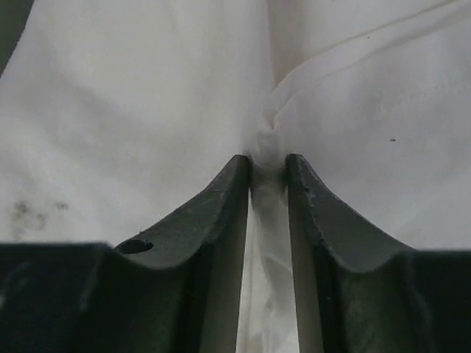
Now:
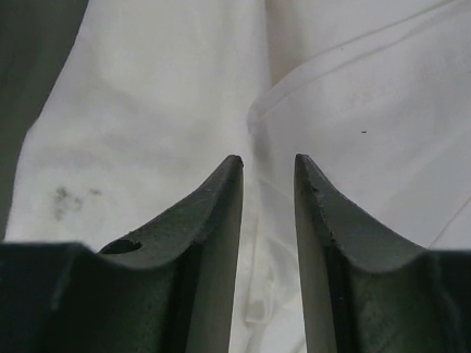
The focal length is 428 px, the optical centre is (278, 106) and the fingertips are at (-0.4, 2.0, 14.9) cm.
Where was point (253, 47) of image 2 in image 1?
[253, 37]
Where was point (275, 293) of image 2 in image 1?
[275, 324]
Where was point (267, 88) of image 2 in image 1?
[269, 88]
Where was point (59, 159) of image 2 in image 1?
[12, 168]
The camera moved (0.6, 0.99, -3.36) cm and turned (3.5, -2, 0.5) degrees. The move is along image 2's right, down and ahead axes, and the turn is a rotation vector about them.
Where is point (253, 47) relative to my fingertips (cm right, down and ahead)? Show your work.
Same point in image 1: (253, 37)
Lens distortion: small
Without the rotation = (253, 37) rotated by (-3.5, 2, -0.5) degrees = (268, 64)
Shift in y = 64 - 47 = 17 px
Pixels from centre = 64 - 106 = -42 px
Depth = (focal length * move down - pixels from centre * move ahead) / shift = (428 * 0.99 - (-42) * (-3.36)) / 17 = (423.72 - 141.12) / 17 = 282.6 / 17 = 16.6 cm
Right of the camera = (x - centre x) * depth / focal length = (253 - 278) * 16.6 / 428 = -1.0 cm
Down from the camera = (y - centre y) * depth / focal length = (47 - 106) * 16.6 / 428 = -2.3 cm
From the fingertips = (right, down, depth) - fingertips = (-1.0, -2.3, 16.6) - (-0.4, 2.0, 14.9) = (-0.6, -4.3, 1.7) cm
If I closed now, would that point be between the fingertips? no
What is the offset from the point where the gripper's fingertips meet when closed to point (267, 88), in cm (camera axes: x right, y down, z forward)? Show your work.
Same point in image 1: (269, 88)
Lens distortion: small
Without the rotation = (269, 88) rotated by (-3.5, 2, -0.5) degrees = (284, 114)
Shift in y = 114 - 88 = 26 px
Pixels from centre = 114 - 106 = 8 px
Depth = (focal length * move down - pixels from centre * move ahead) / shift = (428 * 0.99 - 8 * (-3.36)) / 26 = (423.72 - (-26.88)) / 26 = 450.6 / 26 = 17.3 cm
Right of the camera = (x - centre x) * depth / focal length = (267 - 278) * 17.3 / 428 = -0.4 cm
Down from the camera = (y - centre y) * depth / focal length = (88 - 106) * 17.3 / 428 = -0.7 cm
From the fingertips = (right, down, depth) - fingertips = (-0.4, -0.7, 17.3) - (-0.4, 2.0, 14.9) = (0.0, -2.7, 2.4) cm
If I closed now, would that point be between the fingertips? no
